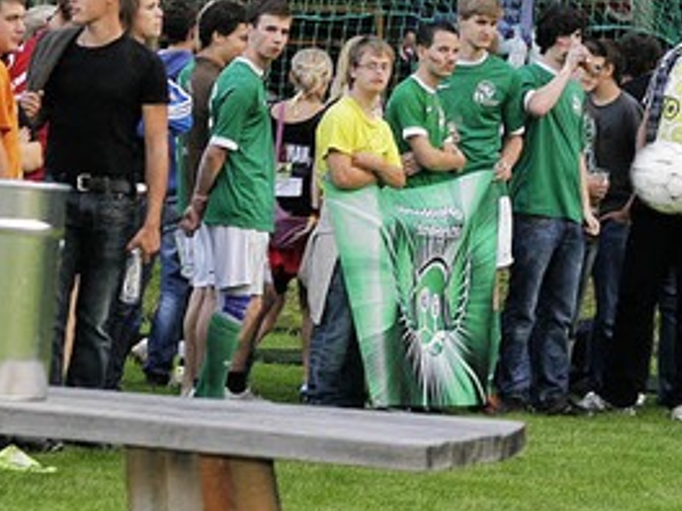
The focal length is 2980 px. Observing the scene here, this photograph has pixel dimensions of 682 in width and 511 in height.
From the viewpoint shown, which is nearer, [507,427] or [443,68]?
[507,427]

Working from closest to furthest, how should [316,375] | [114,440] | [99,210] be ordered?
[114,440], [99,210], [316,375]

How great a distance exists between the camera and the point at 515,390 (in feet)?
48.5

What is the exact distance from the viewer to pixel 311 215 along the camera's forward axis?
48.4ft

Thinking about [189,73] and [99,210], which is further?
[189,73]

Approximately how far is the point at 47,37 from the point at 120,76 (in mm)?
473

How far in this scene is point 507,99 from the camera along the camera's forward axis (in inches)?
562

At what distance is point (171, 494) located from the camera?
594 cm

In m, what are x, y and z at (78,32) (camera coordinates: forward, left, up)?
(11.73, 1.02, 0.87)

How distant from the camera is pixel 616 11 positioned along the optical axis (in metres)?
23.8

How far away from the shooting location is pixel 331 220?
13.7 meters

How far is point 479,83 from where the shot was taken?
46.7 ft

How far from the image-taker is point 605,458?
12649 millimetres

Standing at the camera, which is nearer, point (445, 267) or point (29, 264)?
point (29, 264)

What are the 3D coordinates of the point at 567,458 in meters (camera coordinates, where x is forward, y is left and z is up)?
(12.58, -0.95, -0.86)

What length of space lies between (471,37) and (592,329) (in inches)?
81.9

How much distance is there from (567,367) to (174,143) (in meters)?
2.24

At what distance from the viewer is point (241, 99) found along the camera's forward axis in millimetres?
12885

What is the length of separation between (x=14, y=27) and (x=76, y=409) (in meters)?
5.77

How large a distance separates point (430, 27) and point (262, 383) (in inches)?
96.8

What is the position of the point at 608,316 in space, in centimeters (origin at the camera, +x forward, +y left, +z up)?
(1543, -138, -32)

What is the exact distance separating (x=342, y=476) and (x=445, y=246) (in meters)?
2.56

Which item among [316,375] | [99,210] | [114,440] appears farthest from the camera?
[316,375]
